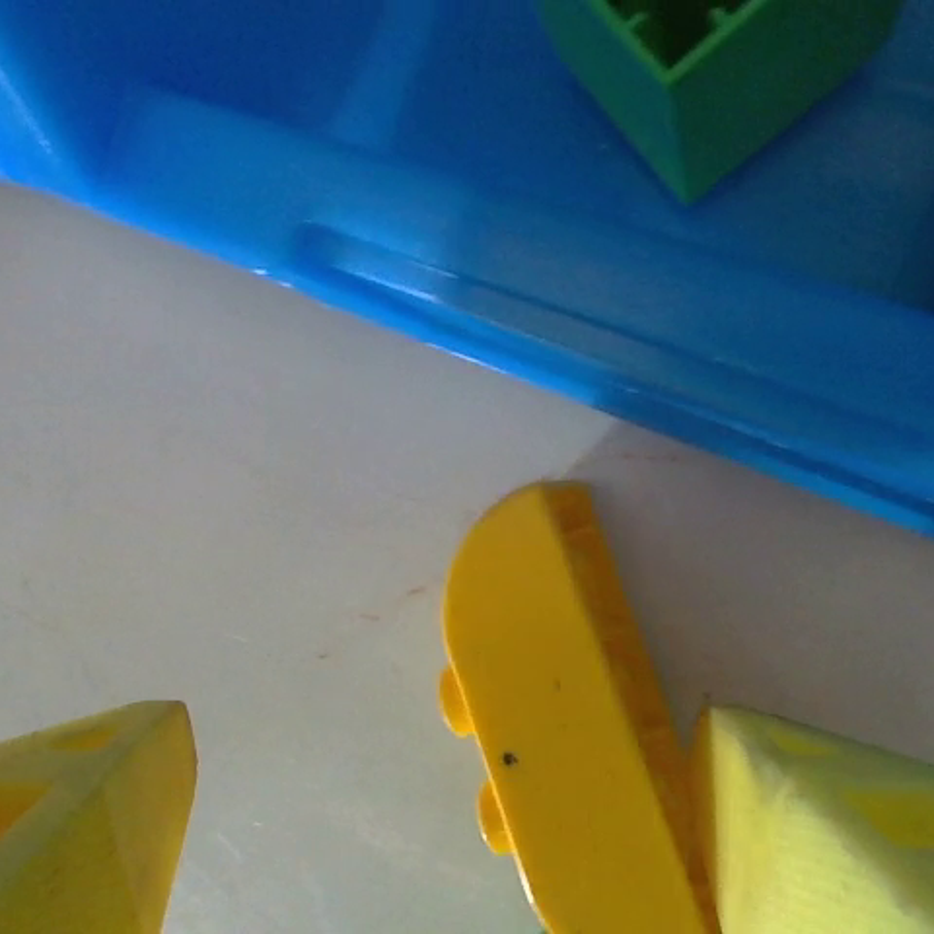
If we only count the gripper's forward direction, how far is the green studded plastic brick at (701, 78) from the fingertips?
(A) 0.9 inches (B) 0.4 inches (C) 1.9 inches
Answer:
(A) 0.9 inches
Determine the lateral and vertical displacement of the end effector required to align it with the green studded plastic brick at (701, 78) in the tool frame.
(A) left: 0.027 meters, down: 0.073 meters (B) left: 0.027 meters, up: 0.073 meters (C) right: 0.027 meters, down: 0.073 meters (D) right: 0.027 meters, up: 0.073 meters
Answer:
(D) right: 0.027 meters, up: 0.073 meters
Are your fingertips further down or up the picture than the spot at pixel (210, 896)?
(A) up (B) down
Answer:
(A) up
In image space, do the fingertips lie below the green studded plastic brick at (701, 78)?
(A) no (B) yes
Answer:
(B) yes
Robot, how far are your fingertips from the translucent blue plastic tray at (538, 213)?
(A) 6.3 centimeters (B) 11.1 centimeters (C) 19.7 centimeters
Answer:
(A) 6.3 centimeters
